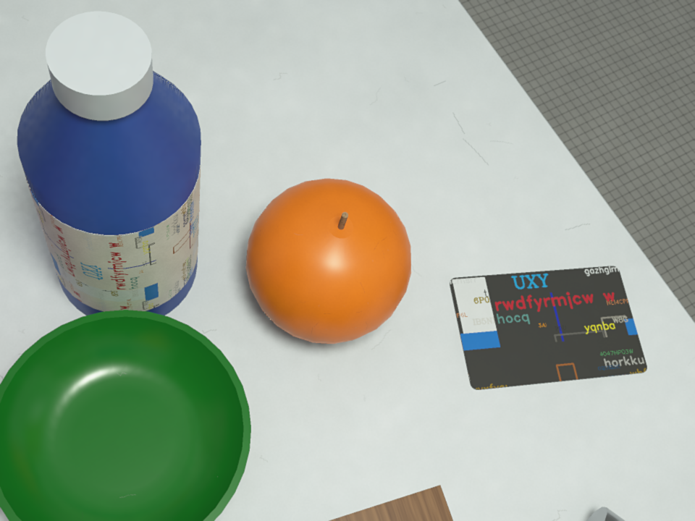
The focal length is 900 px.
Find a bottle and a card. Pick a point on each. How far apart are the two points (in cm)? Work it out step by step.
Bottle: pixel (113, 168), depth: about 28.1 cm
Card: pixel (546, 327), depth: about 41.5 cm
Difference in the image plane: about 17.5 cm
Depth difference = 41.5 - 28.1 = 13.4 cm
Total distance = sqrt(difference in the image plane^2 + depth difference^2) = sqrt(17.5^2 + 13.4^2) = 22.0 cm
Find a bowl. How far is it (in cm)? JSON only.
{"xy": [121, 423], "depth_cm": 36.2}
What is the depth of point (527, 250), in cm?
43.1
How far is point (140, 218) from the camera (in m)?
0.298
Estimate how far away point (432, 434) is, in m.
0.386
